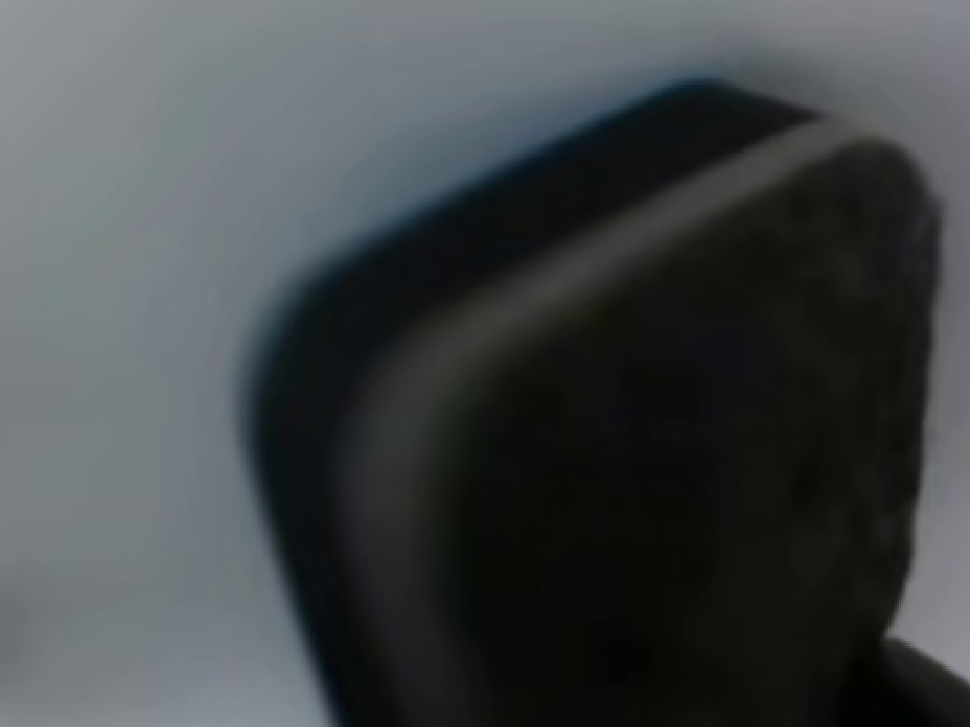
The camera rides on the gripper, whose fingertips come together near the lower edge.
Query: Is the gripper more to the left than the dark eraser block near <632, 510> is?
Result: Yes
